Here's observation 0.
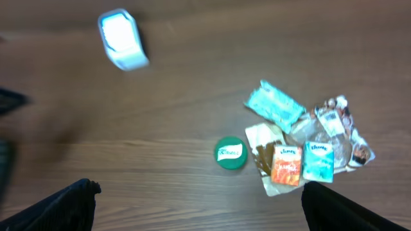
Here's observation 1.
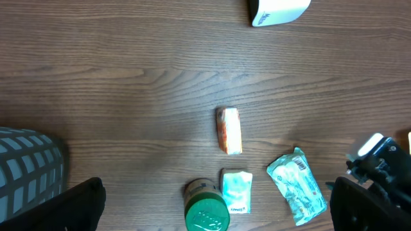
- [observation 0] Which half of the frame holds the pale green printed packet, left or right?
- Right
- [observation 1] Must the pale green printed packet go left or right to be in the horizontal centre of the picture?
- Left
